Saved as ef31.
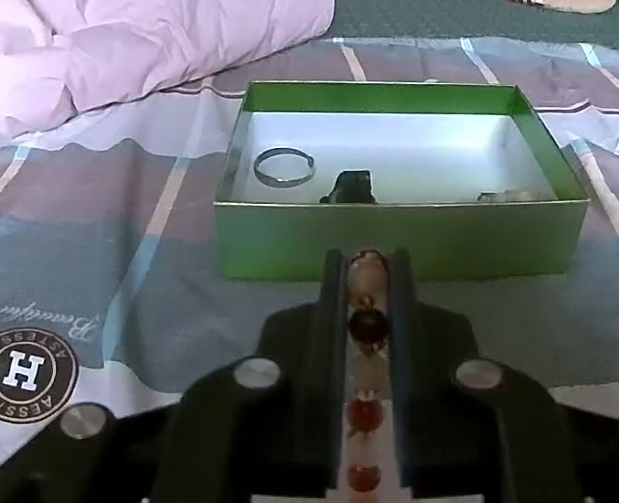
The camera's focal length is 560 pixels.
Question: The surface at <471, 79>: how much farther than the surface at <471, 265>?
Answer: 28.5 centimetres

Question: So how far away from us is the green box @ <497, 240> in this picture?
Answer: 39.7 centimetres

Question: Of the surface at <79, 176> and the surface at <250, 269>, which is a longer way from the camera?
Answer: The surface at <79, 176>

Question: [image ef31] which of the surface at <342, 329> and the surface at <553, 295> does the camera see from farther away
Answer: The surface at <553, 295>

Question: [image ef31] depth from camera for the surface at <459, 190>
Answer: 51.2 centimetres

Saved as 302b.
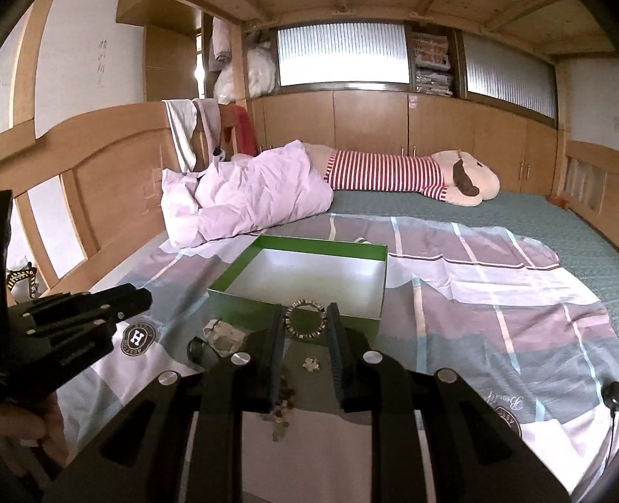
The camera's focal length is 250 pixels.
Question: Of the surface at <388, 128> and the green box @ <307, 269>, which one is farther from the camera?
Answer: The surface at <388, 128>

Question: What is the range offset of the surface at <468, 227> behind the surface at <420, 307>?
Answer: 24.9 centimetres

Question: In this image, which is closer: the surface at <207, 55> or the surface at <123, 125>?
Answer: The surface at <123, 125>

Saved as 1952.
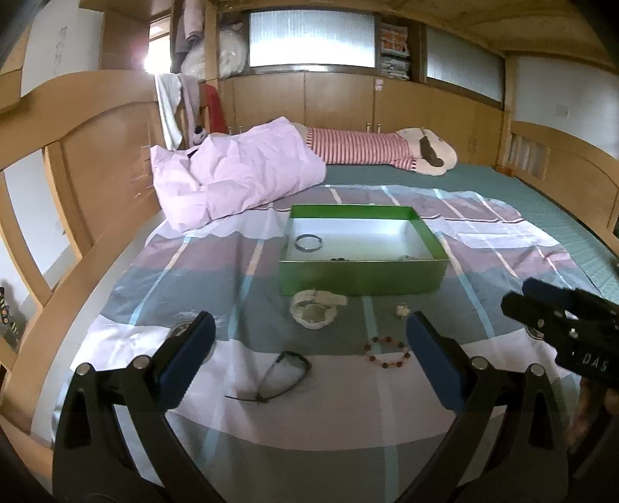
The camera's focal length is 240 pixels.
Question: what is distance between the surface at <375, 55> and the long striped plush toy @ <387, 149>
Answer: 64.3 centimetres

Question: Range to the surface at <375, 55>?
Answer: 100.8 centimetres

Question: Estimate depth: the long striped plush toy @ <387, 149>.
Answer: 102.0 centimetres

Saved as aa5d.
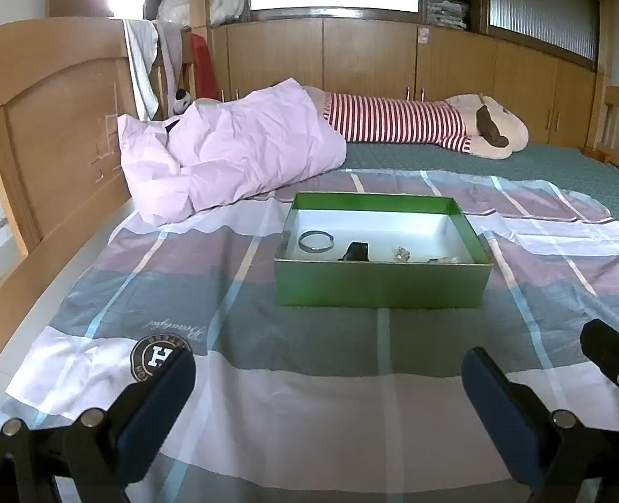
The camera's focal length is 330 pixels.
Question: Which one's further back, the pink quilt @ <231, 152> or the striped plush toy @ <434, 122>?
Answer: The striped plush toy

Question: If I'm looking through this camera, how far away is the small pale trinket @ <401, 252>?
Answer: 51.6 centimetres

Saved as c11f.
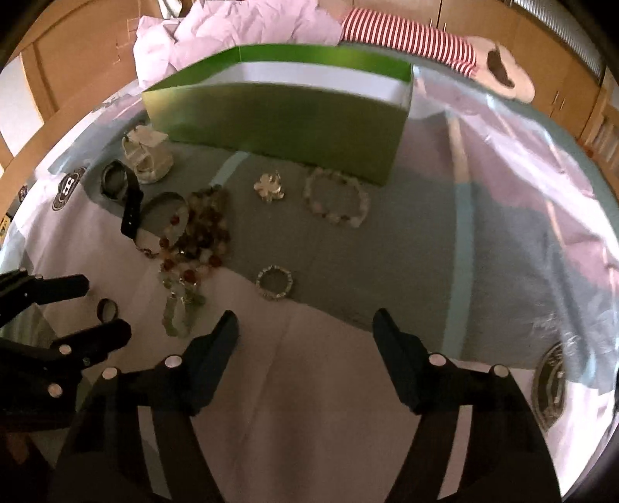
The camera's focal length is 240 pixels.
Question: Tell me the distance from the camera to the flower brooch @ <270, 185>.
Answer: 17.0 centimetres

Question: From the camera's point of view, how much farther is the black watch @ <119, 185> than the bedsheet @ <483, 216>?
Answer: 2.8 centimetres

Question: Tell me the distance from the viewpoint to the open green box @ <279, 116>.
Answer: 16.1 centimetres

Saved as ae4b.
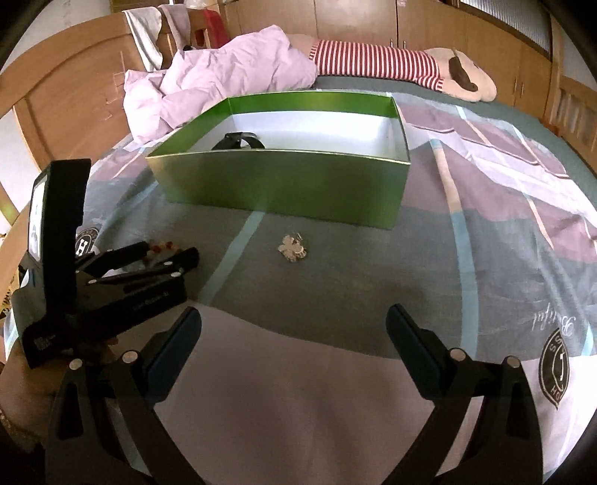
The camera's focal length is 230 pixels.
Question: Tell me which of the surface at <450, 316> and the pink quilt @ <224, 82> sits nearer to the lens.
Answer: The surface at <450, 316>

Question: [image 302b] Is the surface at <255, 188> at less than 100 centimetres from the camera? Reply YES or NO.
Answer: YES

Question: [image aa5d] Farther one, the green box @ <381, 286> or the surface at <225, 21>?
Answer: The surface at <225, 21>

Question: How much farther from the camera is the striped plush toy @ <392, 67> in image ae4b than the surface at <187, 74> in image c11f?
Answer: 41.1 centimetres

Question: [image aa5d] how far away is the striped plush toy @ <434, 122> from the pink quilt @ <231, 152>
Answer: 74.7 centimetres

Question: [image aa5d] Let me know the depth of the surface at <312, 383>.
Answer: 32.3 centimetres

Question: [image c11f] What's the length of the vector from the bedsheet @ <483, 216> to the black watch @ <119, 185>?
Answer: 35.9 centimetres

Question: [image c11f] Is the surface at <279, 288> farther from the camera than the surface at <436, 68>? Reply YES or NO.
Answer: NO

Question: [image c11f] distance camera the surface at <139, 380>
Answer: 6.2 centimetres

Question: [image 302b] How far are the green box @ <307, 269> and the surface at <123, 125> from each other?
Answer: 64.4 centimetres

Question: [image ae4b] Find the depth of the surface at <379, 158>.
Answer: 14.8 centimetres

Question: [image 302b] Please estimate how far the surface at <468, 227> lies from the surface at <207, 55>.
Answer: 163.6 centimetres

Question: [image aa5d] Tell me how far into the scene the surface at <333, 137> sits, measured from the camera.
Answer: 80.0 centimetres

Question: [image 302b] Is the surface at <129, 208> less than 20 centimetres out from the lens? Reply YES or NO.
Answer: NO

